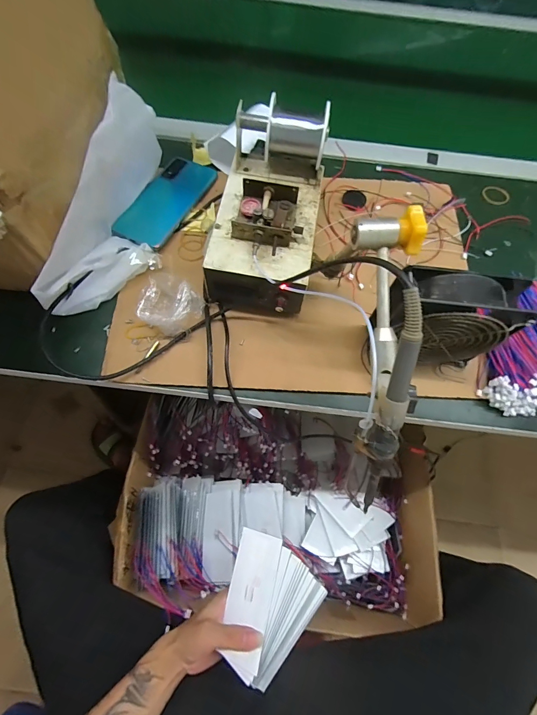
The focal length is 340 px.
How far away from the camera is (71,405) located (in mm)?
1103

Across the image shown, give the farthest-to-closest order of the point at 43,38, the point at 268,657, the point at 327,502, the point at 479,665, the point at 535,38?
the point at 535,38 > the point at 327,502 > the point at 479,665 > the point at 268,657 > the point at 43,38

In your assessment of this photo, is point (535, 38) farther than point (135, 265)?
Yes

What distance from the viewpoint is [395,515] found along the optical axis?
0.641 m

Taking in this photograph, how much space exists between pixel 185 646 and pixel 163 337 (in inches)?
14.61

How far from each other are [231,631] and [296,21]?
48.34 inches

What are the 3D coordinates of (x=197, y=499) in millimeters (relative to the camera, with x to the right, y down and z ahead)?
(-130, 261, 617)

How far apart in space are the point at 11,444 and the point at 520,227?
1416 millimetres

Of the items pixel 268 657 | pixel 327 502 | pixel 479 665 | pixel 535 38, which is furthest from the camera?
pixel 535 38

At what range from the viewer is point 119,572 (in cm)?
50.4

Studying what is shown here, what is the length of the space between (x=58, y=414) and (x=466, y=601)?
1.162 m

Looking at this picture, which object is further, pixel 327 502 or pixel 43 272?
pixel 327 502

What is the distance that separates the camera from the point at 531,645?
0.481m

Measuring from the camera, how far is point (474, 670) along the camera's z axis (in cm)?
46.3

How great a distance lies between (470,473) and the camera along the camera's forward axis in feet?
3.572

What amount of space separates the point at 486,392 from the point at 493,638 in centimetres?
39.3

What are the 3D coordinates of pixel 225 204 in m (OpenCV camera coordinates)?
(-0.049, -0.174, 0.382)

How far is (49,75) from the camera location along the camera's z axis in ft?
0.952

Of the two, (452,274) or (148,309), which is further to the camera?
(148,309)

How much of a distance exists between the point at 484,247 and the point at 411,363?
35.2cm

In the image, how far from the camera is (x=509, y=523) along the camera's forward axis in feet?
3.326

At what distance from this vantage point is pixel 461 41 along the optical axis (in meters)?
0.827

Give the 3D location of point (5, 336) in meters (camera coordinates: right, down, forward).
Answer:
(-0.354, -0.029, 0.452)
